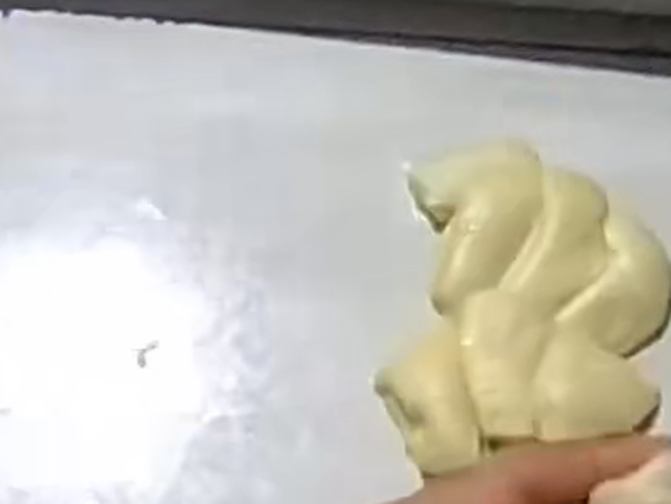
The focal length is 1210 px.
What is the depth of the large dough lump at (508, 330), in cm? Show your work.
Edge pixels: (472, 147), (472, 465)
Real span ~ 12.6 cm
Apparent span = 465 - 147 = 318 px
Distance from the camera = focal length * real span / apparent span = 1210 * 12.6 / 318 = 47.9 cm
